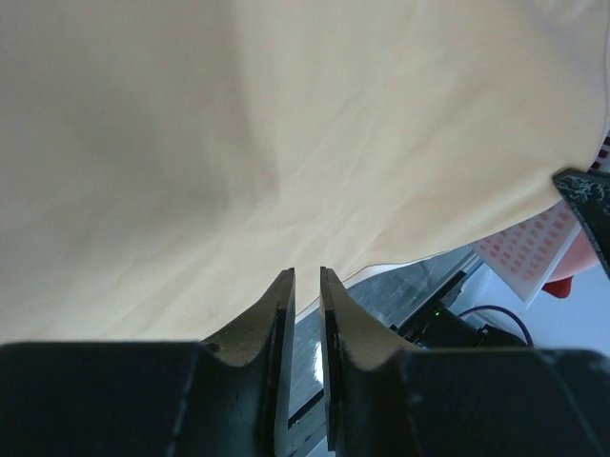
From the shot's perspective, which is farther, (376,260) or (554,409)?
(376,260)

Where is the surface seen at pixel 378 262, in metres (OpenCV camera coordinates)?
(0.058, 0.027, 0.316)

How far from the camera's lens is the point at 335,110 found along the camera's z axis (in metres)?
0.183

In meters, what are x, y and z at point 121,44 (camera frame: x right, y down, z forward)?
(-0.053, -0.052, 0.104)

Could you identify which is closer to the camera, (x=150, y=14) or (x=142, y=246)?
(x=150, y=14)

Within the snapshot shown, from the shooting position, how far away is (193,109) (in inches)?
5.10

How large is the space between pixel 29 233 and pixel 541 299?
79.6cm

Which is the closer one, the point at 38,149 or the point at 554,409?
the point at 554,409

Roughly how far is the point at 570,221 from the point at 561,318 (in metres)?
0.450

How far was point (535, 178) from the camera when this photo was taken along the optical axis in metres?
0.248

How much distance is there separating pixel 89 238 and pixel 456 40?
0.705 feet

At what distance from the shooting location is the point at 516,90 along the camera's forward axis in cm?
23.2

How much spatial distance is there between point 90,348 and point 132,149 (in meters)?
0.102

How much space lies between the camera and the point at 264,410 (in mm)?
63

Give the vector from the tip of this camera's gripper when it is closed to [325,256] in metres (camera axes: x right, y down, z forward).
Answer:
(0.012, -0.001, 0.099)

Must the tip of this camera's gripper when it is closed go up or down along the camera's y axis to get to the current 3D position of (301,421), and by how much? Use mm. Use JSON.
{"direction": "down", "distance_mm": 182}

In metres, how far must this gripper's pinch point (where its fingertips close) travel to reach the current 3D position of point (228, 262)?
0.051

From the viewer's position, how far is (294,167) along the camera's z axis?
18.2 cm

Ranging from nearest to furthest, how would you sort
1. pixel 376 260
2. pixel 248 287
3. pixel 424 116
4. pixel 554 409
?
pixel 554 409, pixel 248 287, pixel 424 116, pixel 376 260

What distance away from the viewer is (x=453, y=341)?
491mm

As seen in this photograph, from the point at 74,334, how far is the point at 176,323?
4.6 cm

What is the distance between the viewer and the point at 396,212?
29.3 centimetres

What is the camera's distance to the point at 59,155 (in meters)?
0.107

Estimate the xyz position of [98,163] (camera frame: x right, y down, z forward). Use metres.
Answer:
(-0.066, -0.021, 0.116)

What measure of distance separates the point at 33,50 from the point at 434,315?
1.689ft

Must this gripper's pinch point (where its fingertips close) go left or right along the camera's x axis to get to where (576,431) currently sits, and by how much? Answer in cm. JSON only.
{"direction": "right", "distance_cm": 2.3}

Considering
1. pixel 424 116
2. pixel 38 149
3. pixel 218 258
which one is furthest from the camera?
pixel 424 116
